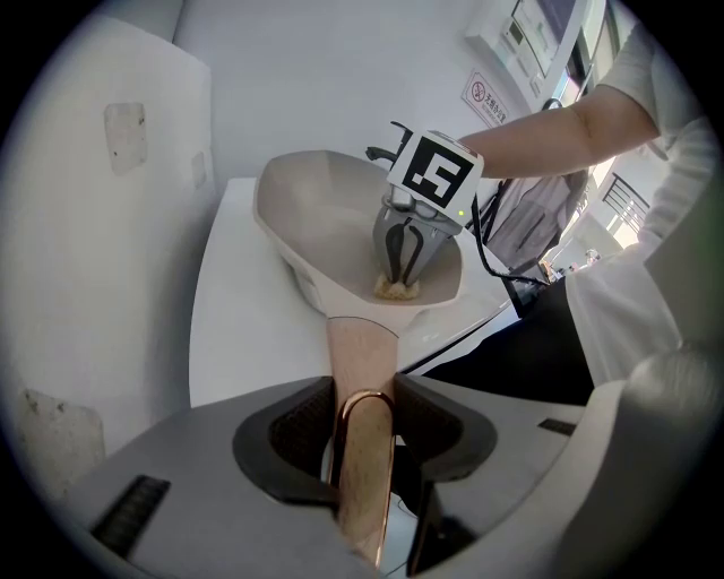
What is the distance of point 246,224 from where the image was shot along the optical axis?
0.686 feet

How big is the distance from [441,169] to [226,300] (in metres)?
0.242

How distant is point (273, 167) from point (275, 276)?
0.160m

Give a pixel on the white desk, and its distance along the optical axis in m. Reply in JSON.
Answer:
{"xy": [243, 327], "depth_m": 0.140}

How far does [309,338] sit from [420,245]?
0.587 feet

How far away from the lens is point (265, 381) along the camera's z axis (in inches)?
4.88

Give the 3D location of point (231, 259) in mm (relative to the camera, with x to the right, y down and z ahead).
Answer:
(-156, -38, 172)

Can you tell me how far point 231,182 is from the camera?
256 millimetres

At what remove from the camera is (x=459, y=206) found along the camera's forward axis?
141 mm

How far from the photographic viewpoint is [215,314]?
0.442 ft

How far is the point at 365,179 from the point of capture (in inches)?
12.23

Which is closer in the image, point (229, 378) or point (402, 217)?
point (229, 378)

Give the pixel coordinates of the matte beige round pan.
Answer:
[321, 221]

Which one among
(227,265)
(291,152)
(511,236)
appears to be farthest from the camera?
(511,236)

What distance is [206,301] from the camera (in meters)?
0.137

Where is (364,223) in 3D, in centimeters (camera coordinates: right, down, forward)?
(0.5, -13.8, 33.0)

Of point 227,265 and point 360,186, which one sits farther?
point 360,186

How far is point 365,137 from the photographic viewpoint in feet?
1.078

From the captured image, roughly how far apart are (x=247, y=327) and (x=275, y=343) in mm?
32
